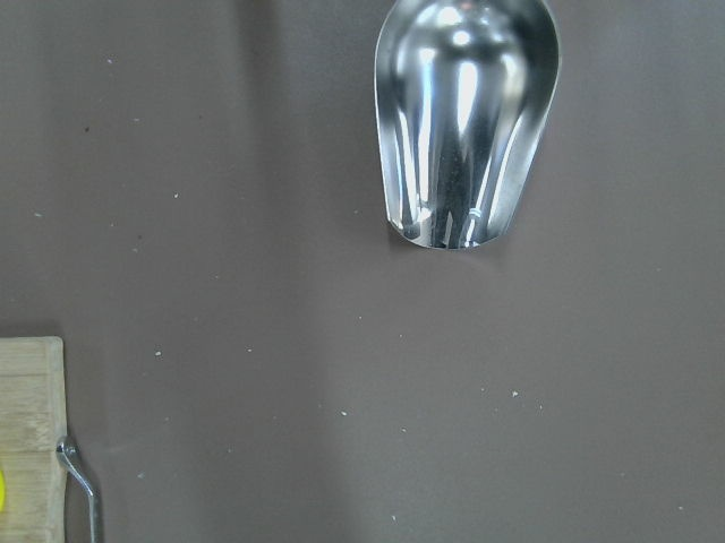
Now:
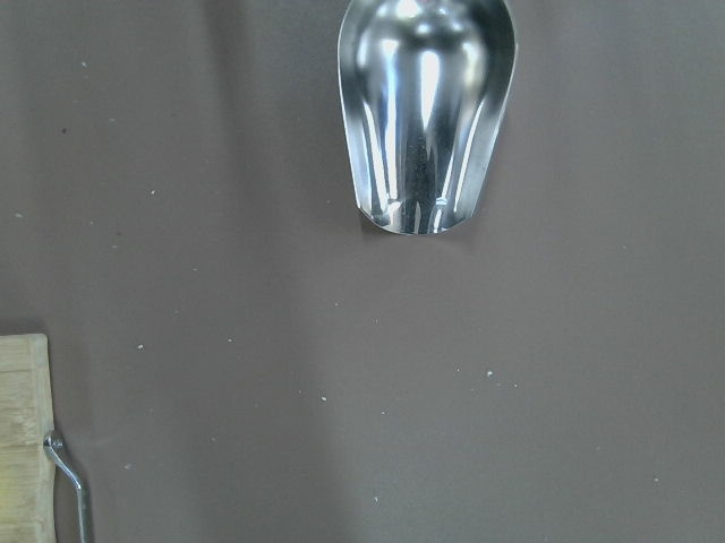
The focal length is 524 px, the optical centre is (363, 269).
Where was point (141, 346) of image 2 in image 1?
[158, 353]
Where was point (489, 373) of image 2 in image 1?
[515, 394]
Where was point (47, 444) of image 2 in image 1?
[59, 450]
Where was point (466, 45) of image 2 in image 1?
[506, 57]
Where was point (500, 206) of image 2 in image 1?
[532, 222]
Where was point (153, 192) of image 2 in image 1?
[176, 196]
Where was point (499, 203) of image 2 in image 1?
[531, 219]
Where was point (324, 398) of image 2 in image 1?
[344, 413]
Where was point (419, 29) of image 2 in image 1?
[458, 40]
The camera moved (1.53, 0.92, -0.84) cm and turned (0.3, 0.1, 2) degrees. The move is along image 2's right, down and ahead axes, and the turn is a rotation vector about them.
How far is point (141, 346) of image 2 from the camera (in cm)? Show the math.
Same point in image 1: (158, 353)
Lens distortion: small
Corrected for the turn = (158, 353) rotated by (-0.3, -0.1, -2) degrees = (160, 363)
Parallax in x = 160 - 141 = 19 px
Pixels from centre = 160 - 363 = -203 px
Depth = (focal length * move right - pixels from centre * move ahead) / parallax = (524 * 1.53 - (-203) * (-0.84)) / 19 = (801.72 - 170.52) / 19 = 631.2 / 19 = 33.2 cm
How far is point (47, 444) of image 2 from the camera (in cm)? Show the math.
Same point in image 1: (59, 450)
Lens distortion: small
Corrected for the turn = (59, 450) rotated by (-0.3, -0.1, -2) degrees = (64, 464)
Parallax in y = 464 - 444 = 20 px
Pixels from centre = 464 - 269 = 195 px
Depth = (focal length * move down - pixels from centre * move ahead) / parallax = (524 * 0.92 - 195 * (-0.84)) / 20 = (482.08 - (-163.8)) / 20 = 645.88 / 20 = 32.3 cm
